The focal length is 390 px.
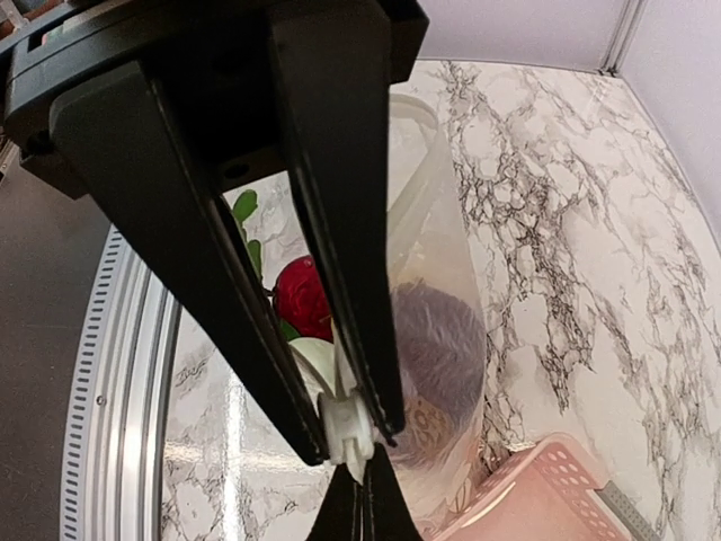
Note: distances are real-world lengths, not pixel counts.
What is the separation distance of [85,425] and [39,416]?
0.079 metres

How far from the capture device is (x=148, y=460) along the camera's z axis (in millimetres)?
314

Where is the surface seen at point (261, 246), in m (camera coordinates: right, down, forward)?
(-0.098, -0.023, 0.420)

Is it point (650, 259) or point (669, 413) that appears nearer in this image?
point (669, 413)

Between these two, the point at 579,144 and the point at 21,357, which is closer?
the point at 21,357

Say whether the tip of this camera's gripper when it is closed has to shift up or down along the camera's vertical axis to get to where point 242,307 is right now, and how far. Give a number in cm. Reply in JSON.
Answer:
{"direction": "up", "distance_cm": 4.6}

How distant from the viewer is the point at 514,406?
12.68 inches

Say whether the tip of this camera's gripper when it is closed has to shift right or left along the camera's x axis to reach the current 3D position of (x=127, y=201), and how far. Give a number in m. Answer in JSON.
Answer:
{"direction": "left", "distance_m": 0.035}

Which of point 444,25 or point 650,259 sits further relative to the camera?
point 444,25

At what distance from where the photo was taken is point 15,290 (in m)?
0.415

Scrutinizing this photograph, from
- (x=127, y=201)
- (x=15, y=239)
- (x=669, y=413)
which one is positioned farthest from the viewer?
(x=15, y=239)

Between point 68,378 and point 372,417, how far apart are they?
0.449m

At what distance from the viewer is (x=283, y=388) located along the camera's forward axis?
0.062m

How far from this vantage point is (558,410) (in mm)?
315

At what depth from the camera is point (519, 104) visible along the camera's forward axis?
20.23 inches

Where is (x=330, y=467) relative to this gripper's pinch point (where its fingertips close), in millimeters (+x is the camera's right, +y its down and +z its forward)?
(-19, 123, 216)

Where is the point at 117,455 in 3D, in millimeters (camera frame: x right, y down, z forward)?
(-238, 192, 315)

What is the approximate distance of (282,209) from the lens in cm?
44.2

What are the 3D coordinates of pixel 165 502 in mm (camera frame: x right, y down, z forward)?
(-178, 223, 294)

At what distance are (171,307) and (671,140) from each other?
780mm

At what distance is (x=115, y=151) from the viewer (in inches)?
1.93

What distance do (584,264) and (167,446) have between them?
18.86 inches

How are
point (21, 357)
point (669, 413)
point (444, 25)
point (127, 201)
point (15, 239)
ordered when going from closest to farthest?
point (127, 201) → point (669, 413) → point (21, 357) → point (15, 239) → point (444, 25)

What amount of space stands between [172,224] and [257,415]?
32.1cm

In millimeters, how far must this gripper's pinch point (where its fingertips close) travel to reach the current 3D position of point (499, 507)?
274

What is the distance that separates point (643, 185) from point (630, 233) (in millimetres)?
104

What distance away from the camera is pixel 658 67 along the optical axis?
0.472 meters
